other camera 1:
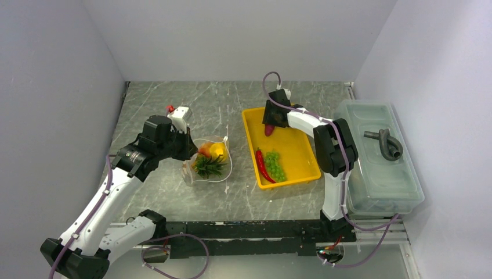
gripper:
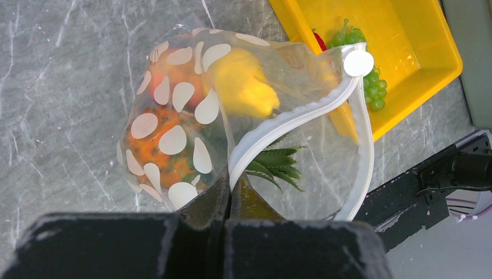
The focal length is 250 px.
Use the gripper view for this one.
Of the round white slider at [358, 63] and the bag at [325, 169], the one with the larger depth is the bag.
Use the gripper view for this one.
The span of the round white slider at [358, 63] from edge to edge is 0.7 inches.
